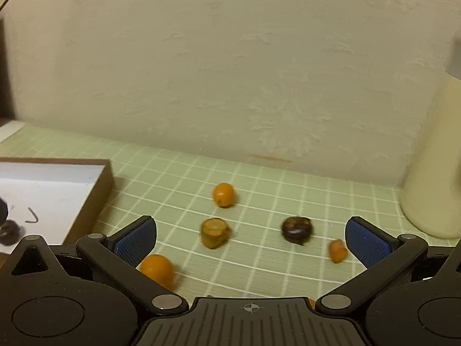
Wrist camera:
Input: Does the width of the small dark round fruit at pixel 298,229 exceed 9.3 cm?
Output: no
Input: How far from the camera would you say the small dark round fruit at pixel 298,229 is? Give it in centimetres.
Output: 33.4
